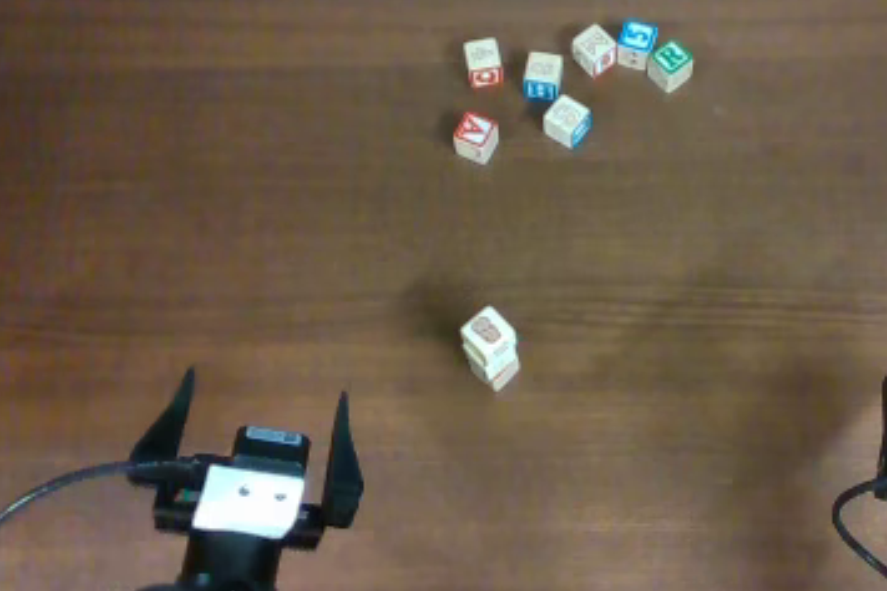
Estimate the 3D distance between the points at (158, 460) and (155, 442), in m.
0.012
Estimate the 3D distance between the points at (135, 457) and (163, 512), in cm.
3.7
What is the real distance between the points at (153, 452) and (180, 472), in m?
0.020
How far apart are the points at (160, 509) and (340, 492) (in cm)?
10.7
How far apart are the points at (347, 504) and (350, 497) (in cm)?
0.5
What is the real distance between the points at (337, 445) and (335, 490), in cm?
3.0
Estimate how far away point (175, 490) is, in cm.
67.9
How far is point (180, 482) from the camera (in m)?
0.682
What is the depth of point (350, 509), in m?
0.731
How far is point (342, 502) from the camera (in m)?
0.727
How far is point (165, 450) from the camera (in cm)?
68.9
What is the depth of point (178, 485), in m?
0.681
